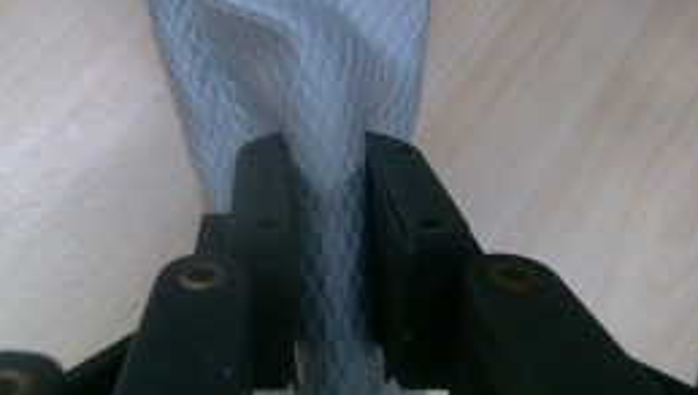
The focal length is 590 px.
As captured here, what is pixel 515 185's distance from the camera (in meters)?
0.14

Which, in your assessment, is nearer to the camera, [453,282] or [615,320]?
[453,282]

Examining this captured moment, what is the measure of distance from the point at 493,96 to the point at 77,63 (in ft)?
0.31

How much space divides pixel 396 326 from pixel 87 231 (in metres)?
0.07

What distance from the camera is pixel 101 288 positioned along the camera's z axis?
11.1cm

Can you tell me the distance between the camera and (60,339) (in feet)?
0.35

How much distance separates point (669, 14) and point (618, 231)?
6.2 cm

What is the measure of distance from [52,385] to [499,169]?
0.361 ft

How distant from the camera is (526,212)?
0.469ft

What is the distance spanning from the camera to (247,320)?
0.201 ft

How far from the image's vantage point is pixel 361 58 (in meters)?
0.10

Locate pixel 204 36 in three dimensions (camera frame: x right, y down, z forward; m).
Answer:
(-0.024, -0.027, 0.094)

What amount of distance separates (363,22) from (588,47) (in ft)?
0.27

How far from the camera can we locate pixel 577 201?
5.82 inches

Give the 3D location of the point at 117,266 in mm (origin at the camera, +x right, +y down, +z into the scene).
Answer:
(-46, 14, 113)

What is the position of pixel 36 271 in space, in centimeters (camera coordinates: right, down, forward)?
(-6.0, 1.5, 10.8)

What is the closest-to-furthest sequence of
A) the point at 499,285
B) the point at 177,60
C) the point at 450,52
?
1. the point at 499,285
2. the point at 177,60
3. the point at 450,52

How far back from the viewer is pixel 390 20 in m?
0.10

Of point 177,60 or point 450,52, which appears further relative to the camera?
point 450,52

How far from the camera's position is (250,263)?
0.236 ft

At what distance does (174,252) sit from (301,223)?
41mm

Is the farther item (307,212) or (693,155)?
(693,155)

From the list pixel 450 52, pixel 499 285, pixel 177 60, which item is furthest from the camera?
pixel 450 52
